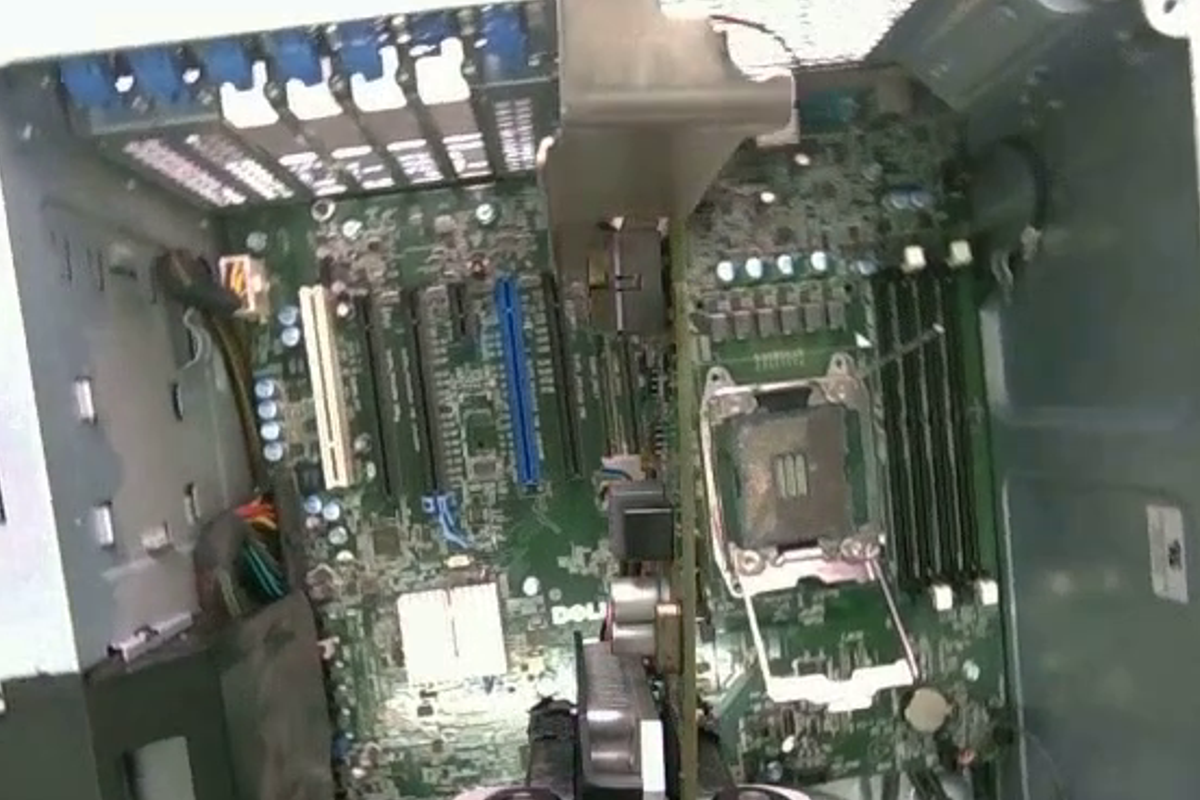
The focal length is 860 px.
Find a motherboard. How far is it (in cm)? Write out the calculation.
Pixel: (455, 416)
Edges: (281, 516), (982, 433)
Size in the image = sqrt((982 - 281)^2 + (516 - 433)^2) = 706 px
Actual size: about 30.9 cm
Depth = focal length * actual size / size in the image = 860 * 30.9 / 706 = 37.6 cm
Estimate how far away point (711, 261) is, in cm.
37.3
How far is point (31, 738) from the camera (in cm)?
23.4
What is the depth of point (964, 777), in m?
0.400
